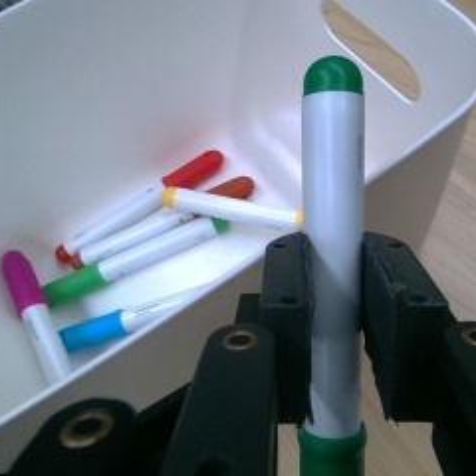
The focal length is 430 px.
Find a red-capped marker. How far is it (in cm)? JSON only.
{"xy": [199, 169], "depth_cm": 30.8}
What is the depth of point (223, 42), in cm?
27.3
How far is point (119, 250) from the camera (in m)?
0.293
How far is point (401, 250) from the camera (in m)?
0.093
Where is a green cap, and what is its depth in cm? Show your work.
Pixel: (334, 74)
Endpoints: (306, 75), (359, 75)
Span in pixels = 359 - 306 = 53 px
True span ≈ 1.2 cm
Distance = focal length * true span / span in pixels = 430 * 1.2 / 53 = 9.7 cm
